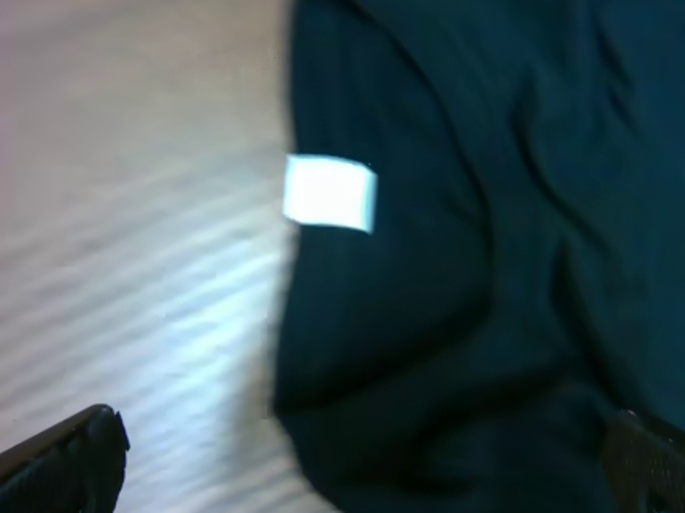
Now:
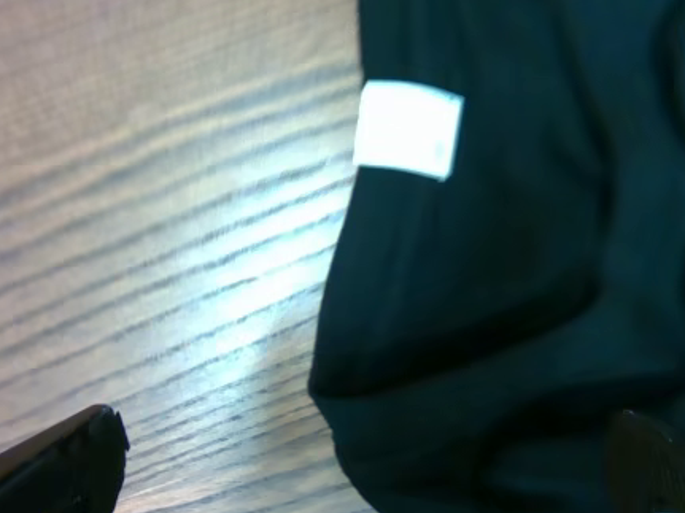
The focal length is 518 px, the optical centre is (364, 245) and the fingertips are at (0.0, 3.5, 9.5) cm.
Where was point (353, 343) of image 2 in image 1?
[302, 369]
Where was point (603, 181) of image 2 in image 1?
[485, 224]
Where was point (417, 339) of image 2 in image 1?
[355, 358]
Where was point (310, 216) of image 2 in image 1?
[260, 269]
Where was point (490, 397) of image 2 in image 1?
[416, 399]
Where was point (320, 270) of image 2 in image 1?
[269, 313]
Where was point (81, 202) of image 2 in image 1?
[57, 271]
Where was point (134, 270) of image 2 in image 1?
[108, 327]
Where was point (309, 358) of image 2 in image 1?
[264, 386]
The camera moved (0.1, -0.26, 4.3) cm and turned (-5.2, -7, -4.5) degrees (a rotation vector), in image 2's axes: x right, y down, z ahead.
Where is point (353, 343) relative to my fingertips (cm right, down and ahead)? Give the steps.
Same point in image 1: (302, 369)
Lens distortion: small
With the camera's turn undone = (302, 369) rotated by (5.2, 7, 4.5) degrees = (359, 317)
Shift in y = 317 − 343 = -26 px
Pixels from centre = 317 − 245 = 72 px
Depth = (focal length × move down − pixels from centre × move ahead) ÷ shift = (518 × (-0.26) − 72 × 4.3) ÷ (-26) = (-134.68 − 309.6) ÷ (-26) = -444.28 ÷ (-26) = 17.1 cm
Right of the camera = (x − centre x) × depth ÷ focal length = (353 − 364) × 17.1 ÷ 518 = -0.4 cm
Down from the camera = (y − centre y) × depth ÷ focal length = (343 − 245) × 17.1 ÷ 518 = 3.2 cm
From the fingertips = (right, down, depth) − fingertips = (-0.4, 3.2, 17.1) − (0.0, 3.5, 9.5) = (-0.4, -0.3, 7.6) cm
Would closing now pinch that exact spot? no
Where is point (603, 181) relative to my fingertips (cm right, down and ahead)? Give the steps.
Same point in image 1: (485, 224)
Lens distortion: small
With the camera's turn undone = (485, 224) rotated by (5.2, 7, 4.5) degrees = (558, 188)
Shift in x = 558 − 603 = -45 px
Pixels from centre = 558 − 364 = 194 px
Depth = (focal length × move right − pixels from centre × move ahead) ÷ shift = (518 × 0.1 − 194 × 4.3) ÷ (-45) = (51.8 − 834.2) ÷ (-45) = -782.4 ÷ (-45) = 17.4 cm
Right of the camera = (x − centre x) × depth ÷ focal length = (603 − 364) × 17.4 ÷ 518 = 8.0 cm
Down from the camera = (y − centre y) × depth ÷ focal length = (181 − 245) × 17.4 ÷ 518 = -2.1 cm
From the fingertips = (right, down, depth) − fingertips = (8.0, -2.1, 17.4) − (0.0, 3.5, 9.5) = (8.0, -5.6, 7.9) cm
Would closing now pinch that exact spot? no
